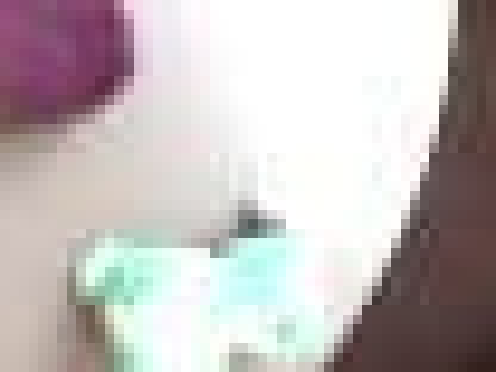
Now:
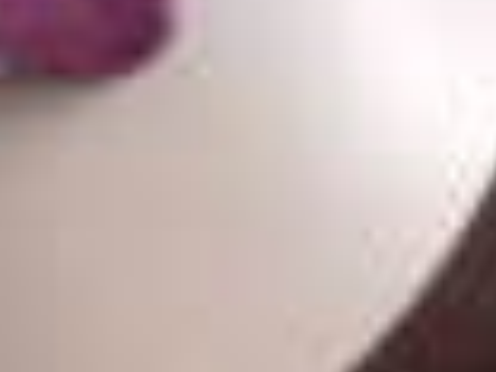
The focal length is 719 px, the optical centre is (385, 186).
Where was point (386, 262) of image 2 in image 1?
[341, 265]
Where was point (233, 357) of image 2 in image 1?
[226, 359]
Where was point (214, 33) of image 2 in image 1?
[168, 66]
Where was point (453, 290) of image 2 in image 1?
[400, 292]
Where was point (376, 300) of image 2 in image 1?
[344, 288]
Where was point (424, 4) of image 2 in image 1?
[343, 19]
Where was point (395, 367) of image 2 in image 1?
out of view
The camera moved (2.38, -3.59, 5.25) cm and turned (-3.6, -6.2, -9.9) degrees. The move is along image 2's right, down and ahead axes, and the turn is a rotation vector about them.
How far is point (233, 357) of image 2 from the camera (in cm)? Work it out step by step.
Same point in image 1: (226, 359)
Lens distortion: small
With the camera's turn undone = (226, 359) rotated by (3.6, 6.2, 9.9) degrees = (285, 287)
Shift in y = 287 − 357 = -70 px
Pixels from centre = 287 − 186 = 101 px
Depth = (focal length × move down − pixels from centre × move ahead) / shift = (719 × (-3.59) − 101 × 5.25) / (-70) = (-2581.21 − 530.25) / (-70) = -3111.46 / (-70) = 44.4 cm
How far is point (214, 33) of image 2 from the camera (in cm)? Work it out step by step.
Same point in image 1: (168, 66)
Lens distortion: too large to triangulate
Estimated depth ≈ 39.6 cm
